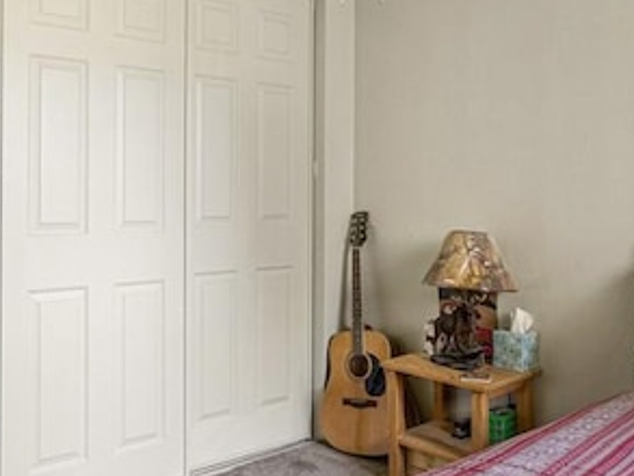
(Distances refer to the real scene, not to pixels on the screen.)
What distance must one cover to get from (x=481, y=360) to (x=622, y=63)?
3.76 ft

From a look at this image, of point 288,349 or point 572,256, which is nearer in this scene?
point 572,256

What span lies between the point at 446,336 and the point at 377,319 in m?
0.60

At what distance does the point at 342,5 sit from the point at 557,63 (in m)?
1.05

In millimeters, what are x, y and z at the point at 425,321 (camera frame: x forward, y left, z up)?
(3201, -439, -345)

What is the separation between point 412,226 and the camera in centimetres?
323

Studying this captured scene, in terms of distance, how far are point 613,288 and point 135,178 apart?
1.73m

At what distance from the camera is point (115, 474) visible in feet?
8.77

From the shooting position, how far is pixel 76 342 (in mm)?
2529

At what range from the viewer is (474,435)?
8.69ft

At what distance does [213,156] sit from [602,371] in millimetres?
1612

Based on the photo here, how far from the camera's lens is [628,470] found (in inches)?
60.9

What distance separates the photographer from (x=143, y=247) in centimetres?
271

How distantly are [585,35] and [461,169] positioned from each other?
0.68 meters

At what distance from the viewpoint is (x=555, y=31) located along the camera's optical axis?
274cm

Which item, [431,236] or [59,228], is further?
[431,236]

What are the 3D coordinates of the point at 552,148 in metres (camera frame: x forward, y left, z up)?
(2.78, -0.84, 0.34)

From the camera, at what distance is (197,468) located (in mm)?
2946

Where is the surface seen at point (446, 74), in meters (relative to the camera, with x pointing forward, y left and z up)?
(3.07, -0.53, 0.69)

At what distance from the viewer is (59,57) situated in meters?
2.39

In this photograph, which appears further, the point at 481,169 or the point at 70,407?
the point at 481,169
